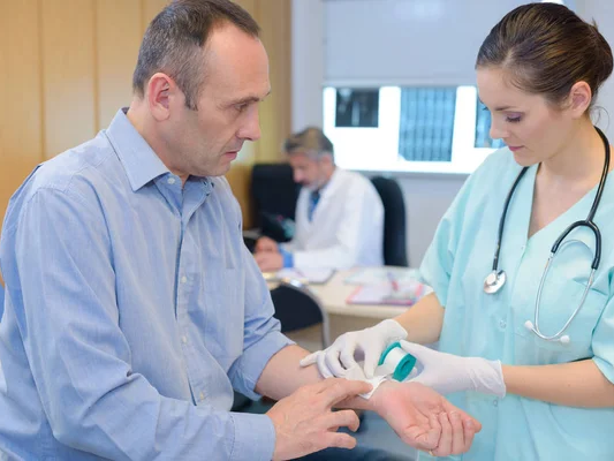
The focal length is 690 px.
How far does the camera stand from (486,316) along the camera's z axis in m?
1.47

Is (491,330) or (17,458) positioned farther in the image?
(491,330)

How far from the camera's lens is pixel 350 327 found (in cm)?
285

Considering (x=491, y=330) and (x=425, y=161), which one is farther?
(x=425, y=161)

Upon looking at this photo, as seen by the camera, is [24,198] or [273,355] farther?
[273,355]

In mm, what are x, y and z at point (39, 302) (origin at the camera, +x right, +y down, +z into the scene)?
(-423, 114, 1091)

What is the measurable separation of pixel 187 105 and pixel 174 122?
44 mm

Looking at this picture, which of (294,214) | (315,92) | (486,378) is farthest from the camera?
(315,92)

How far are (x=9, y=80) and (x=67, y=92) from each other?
0.32m

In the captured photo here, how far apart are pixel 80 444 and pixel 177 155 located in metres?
0.54

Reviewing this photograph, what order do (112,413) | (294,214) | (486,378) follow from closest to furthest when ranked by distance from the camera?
(112,413), (486,378), (294,214)

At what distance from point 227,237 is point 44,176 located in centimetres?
43

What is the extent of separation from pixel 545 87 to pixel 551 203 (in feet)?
0.87

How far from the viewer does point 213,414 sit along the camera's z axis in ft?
3.90

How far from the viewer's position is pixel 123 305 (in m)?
1.17

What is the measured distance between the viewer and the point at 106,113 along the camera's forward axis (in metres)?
3.12

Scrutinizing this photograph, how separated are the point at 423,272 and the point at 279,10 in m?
3.67

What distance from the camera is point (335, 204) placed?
3745mm

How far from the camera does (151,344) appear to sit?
3.93 ft

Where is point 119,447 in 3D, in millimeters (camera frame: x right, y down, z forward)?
(-301, 348, 1105)

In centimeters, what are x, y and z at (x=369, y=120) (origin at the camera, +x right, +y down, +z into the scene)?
(46, -82, 512)

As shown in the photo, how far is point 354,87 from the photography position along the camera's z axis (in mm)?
5091

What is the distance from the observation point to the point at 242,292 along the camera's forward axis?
1459 millimetres
